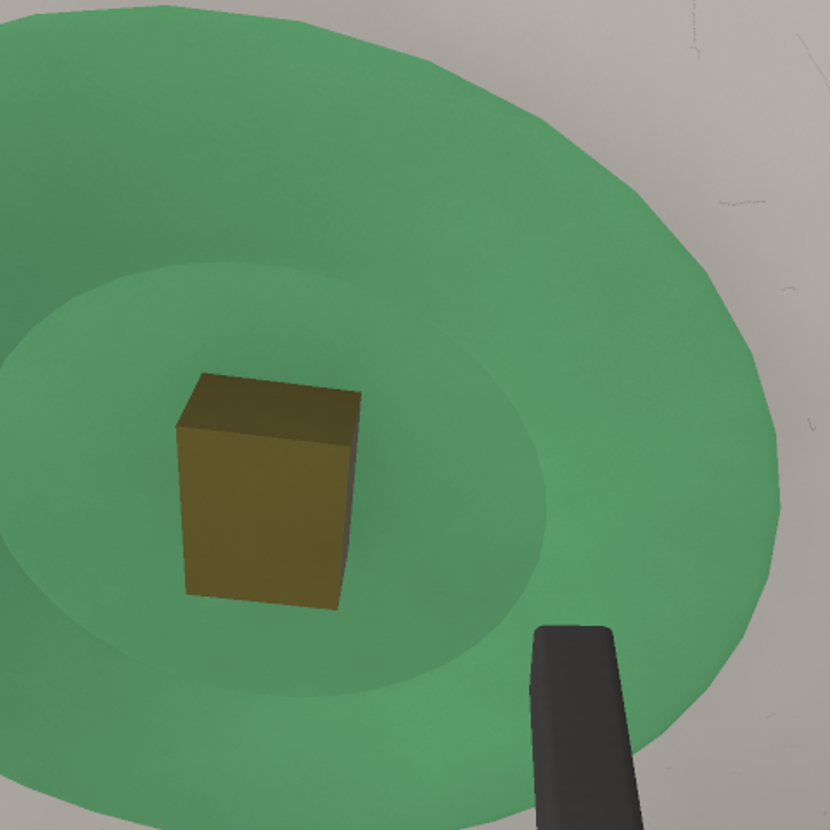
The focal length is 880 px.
Input: How far is it, along the gripper's heading, from the fingertips to the block? Report lengths in cm. Roughly is fine. Tell me briefly.
Output: Roughly 7 centimetres.
Input: Tell me the sideways distance I'd have to cover to line up with the spot at pixel column 398, row 95. Report lengths in cm. Roughly is fine. Tell me briefly.
Output: Approximately 2 centimetres right.
Input: Along the approach direction, how far must the gripper still advance to reach the plate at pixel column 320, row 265? Report lengths in cm. Roughly is fine. Tell me briefly.
Output: 9 centimetres or so.
Input: How much more must the gripper move forward for its fingers to be level with the spot at pixel column 194, row 28? Report lengths in cm. Roughly is fine. Answer in a sentence.
Output: The spot at pixel column 194, row 28 is 8 centimetres ahead.
Input: Project the fingertip-to-spot at pixel column 398, row 95 vector onto the approach axis: how long is it? Report lengths in cm. Roughly is fine. Tell me briefly.
Output: Roughly 8 centimetres ahead of the tips.
